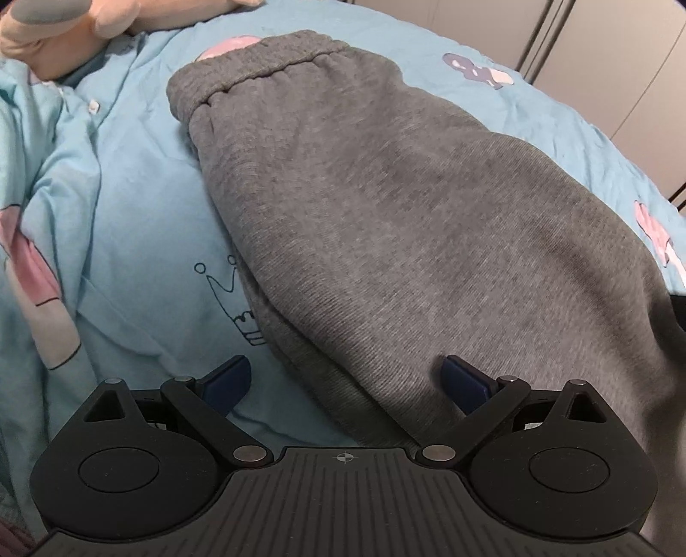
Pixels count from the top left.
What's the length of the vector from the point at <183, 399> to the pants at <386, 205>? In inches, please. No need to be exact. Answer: About 6 inches
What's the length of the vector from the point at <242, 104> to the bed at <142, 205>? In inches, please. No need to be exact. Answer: About 4 inches
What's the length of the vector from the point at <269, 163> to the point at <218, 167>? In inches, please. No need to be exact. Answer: About 1 inch
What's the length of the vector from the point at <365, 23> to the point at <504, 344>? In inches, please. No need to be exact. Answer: About 19 inches
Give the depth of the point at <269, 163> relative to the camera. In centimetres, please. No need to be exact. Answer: About 16 centimetres
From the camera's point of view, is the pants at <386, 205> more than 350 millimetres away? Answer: No
